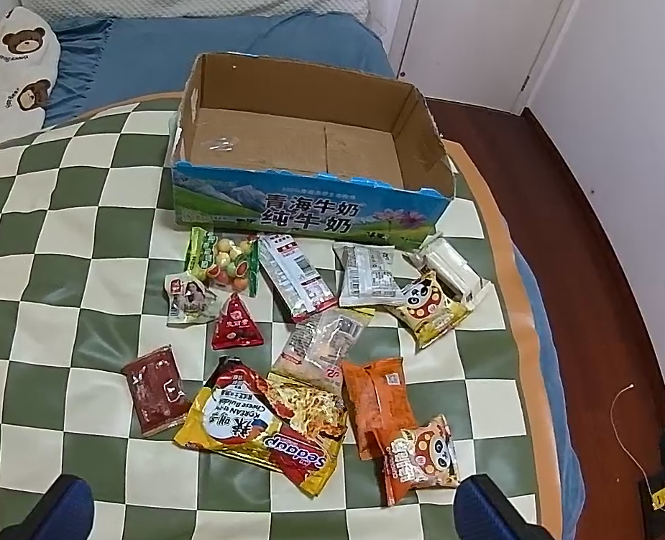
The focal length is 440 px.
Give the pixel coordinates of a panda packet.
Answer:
(420, 458)

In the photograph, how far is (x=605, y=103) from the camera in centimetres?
202.7

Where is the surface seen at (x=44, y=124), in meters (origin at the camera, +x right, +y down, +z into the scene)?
(-0.839, -0.489, 1.081)

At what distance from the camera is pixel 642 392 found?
149.4 centimetres

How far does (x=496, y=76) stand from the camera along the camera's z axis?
250.4cm

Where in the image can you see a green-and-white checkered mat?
[37, 307]

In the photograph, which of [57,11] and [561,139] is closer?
[57,11]

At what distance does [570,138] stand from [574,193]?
417 mm

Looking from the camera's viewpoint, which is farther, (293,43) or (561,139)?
(561,139)

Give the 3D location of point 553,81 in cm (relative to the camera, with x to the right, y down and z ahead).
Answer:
(144.9, -126.2, 241.9)

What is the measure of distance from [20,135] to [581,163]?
2699 mm

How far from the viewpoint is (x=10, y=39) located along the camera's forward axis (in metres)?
1.154

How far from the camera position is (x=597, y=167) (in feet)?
7.074

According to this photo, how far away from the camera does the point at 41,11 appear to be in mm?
1420

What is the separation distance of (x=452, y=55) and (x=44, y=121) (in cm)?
219.4

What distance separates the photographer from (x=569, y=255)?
186.0cm

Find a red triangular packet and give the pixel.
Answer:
[235, 325]

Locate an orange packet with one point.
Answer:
[377, 404]

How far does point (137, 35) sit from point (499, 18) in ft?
6.380

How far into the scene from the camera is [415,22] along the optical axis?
2.181 meters

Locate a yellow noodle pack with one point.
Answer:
(260,429)
